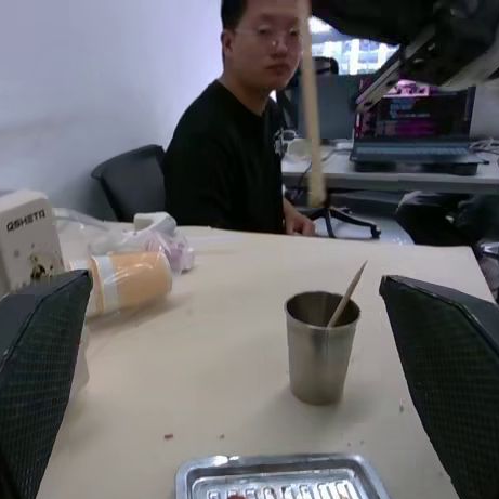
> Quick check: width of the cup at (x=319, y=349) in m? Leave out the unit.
0.051
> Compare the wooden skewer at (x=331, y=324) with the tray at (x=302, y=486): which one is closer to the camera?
tray
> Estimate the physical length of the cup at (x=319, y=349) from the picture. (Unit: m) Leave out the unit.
0.096
